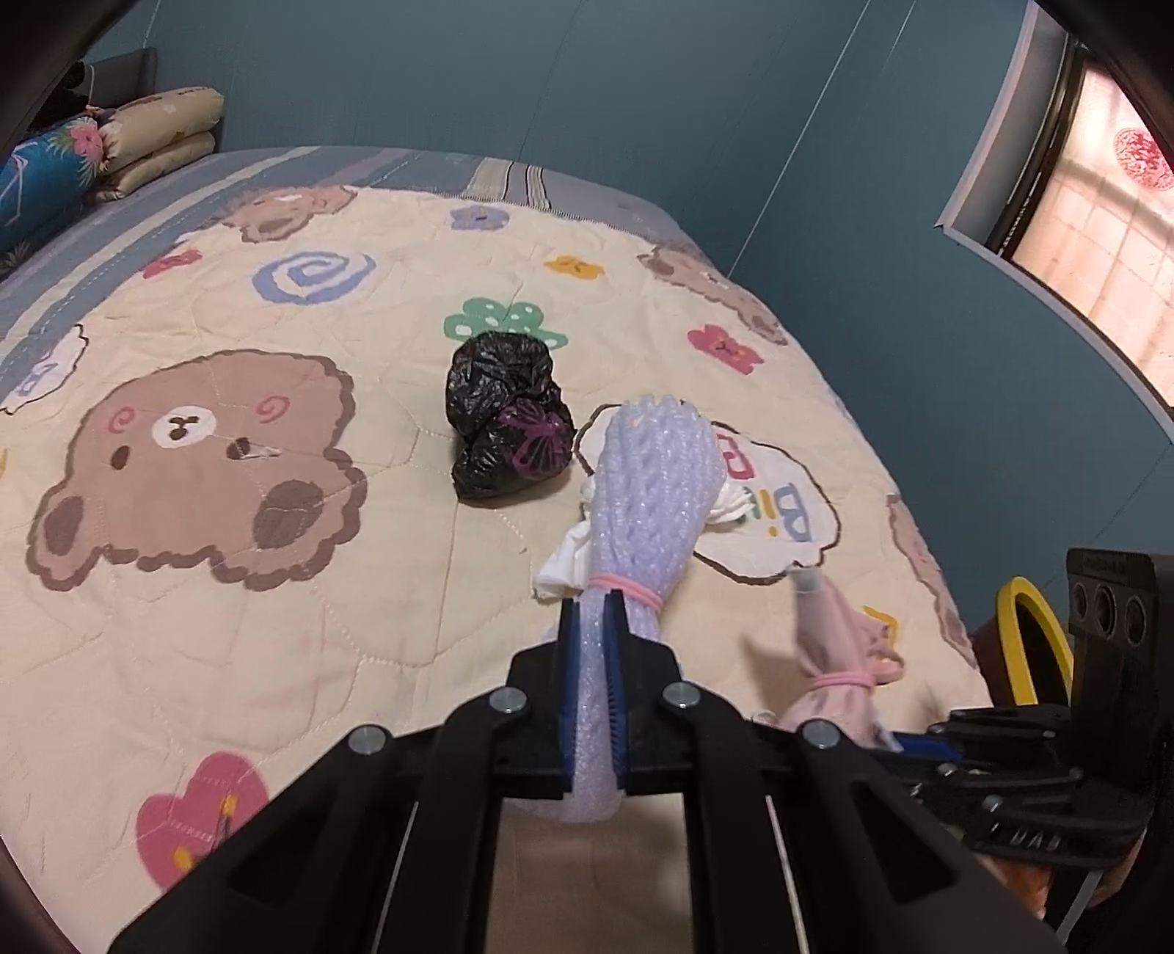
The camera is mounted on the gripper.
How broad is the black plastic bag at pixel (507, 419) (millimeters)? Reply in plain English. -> From the image, the width of the black plastic bag at pixel (507, 419) is estimated at 62 millimeters.
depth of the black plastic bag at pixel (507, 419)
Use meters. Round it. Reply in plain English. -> The black plastic bag at pixel (507, 419) has a depth from the camera of 0.21 meters.
